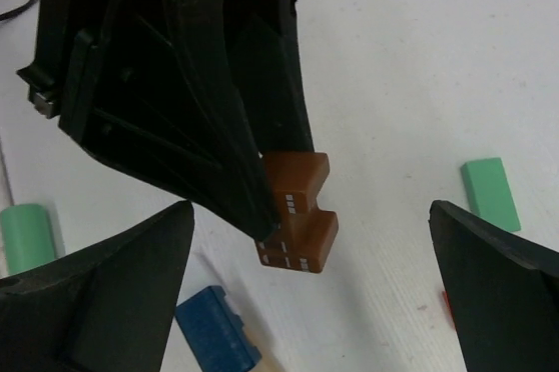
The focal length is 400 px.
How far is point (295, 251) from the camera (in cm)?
17.0
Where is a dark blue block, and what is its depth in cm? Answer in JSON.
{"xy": [213, 332], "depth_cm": 25.0}
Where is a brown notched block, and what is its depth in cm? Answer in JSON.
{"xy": [301, 246], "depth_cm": 17.1}
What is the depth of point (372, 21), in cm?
36.1
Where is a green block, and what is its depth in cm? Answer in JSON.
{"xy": [489, 196], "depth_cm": 29.9}
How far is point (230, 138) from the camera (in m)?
0.136
